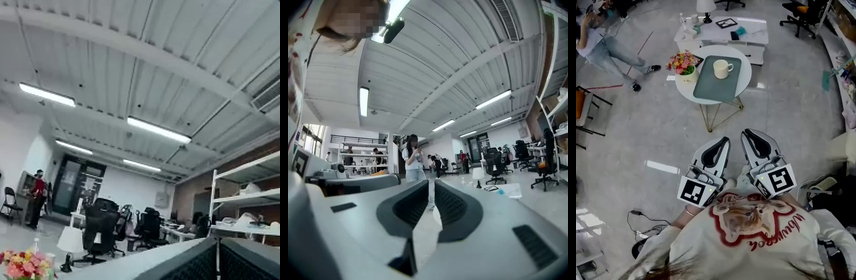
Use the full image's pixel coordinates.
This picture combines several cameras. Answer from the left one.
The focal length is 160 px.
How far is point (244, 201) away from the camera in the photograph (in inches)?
75.41

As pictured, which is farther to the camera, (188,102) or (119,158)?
(119,158)

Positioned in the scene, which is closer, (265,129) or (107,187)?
(265,129)

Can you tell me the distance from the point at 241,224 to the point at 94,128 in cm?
444.0

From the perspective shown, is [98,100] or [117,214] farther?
[98,100]

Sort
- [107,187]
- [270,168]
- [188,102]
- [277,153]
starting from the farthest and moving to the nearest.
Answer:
[107,187]
[188,102]
[270,168]
[277,153]

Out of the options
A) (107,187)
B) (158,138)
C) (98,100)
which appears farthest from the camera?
(107,187)

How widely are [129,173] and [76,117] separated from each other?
263.2 centimetres

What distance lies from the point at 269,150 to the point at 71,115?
4776 millimetres

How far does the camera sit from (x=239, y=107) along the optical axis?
241.1 cm

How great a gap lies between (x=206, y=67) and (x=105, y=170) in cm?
506.1

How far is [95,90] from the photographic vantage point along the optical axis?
10.978 ft

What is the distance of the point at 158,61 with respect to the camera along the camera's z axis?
6.647 ft

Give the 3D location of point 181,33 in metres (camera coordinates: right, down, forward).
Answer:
(0.382, -1.278, 1.798)

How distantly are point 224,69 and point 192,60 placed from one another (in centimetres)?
44.4

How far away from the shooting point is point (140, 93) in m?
3.05

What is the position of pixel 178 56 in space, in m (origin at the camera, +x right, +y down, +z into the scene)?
(0.437, -1.117, 2.075)

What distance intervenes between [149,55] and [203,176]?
12.264 feet

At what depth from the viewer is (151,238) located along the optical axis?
381.7 cm

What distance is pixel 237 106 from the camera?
2.41m

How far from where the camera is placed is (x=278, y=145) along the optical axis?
2028mm

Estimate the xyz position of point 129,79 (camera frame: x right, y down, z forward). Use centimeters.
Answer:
(-21.4, -99.1, 281.9)

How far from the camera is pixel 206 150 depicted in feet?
13.18
